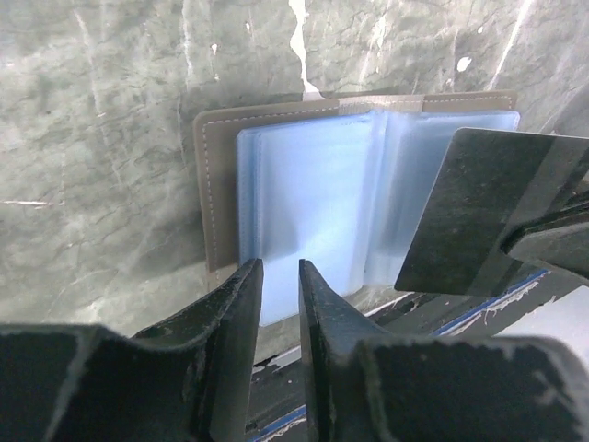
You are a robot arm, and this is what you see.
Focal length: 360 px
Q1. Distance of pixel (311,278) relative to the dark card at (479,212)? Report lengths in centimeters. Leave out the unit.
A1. 7.6

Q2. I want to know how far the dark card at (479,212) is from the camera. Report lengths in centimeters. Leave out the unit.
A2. 14.5

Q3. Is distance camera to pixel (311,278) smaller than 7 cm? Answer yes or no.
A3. No.

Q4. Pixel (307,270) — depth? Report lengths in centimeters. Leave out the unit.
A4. 13.4

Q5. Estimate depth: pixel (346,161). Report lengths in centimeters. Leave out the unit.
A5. 15.0

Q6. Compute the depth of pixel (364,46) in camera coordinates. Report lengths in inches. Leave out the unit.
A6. 5.6

